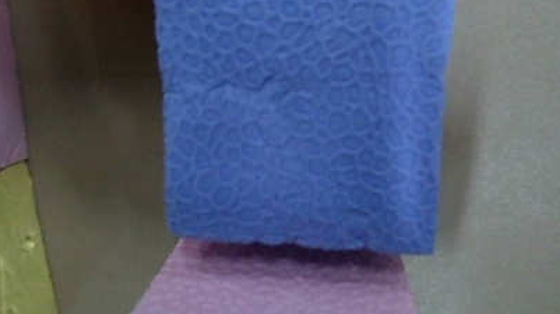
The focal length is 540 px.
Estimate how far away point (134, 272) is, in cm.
18.7
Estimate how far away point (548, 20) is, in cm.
15.3
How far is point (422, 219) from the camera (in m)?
0.109
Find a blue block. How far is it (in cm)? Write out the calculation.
Location: (302, 63)
Edge pixels: (164, 90), (441, 109)
Apparent size = √((441 - 164)² + (109 - 90)²) = 278 px
True size ≈ 5.5 cm
Distance = focal length × true size / apparent size = 540 × 5.5 / 278 = 10.7 cm
